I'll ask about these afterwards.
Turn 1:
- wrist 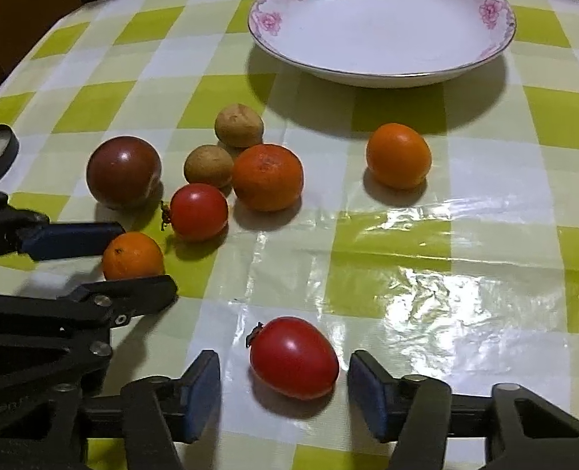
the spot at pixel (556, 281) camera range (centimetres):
16.7
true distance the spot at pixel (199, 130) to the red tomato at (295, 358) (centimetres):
17.4
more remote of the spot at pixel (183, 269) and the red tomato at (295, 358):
spot at pixel (183, 269)
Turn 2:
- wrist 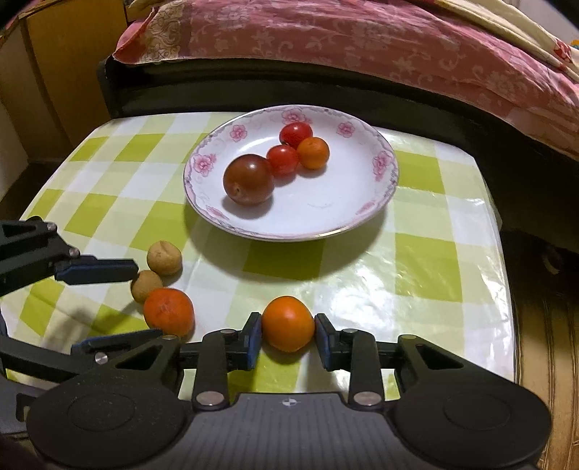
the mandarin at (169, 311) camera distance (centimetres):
15.2
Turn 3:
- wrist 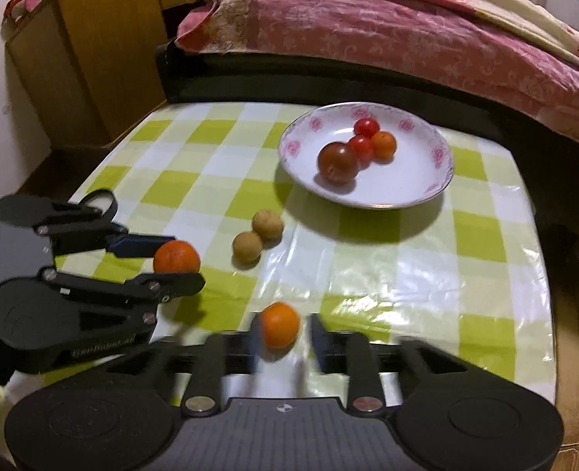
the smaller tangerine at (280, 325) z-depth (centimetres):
15.0
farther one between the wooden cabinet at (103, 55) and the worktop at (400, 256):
wooden cabinet
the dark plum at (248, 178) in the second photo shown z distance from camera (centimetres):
19.4
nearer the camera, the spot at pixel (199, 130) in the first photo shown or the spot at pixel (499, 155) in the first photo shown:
spot at pixel (499, 155) in the first photo shown
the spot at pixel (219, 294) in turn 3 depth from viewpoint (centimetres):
22.5
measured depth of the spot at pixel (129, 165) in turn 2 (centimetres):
27.0
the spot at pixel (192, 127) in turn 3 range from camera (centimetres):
38.1
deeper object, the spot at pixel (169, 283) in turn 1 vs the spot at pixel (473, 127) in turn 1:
spot at pixel (473, 127) in turn 1
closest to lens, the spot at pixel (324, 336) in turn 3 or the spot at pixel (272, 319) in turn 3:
spot at pixel (324, 336) in turn 3
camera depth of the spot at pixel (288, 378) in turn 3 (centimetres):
18.0
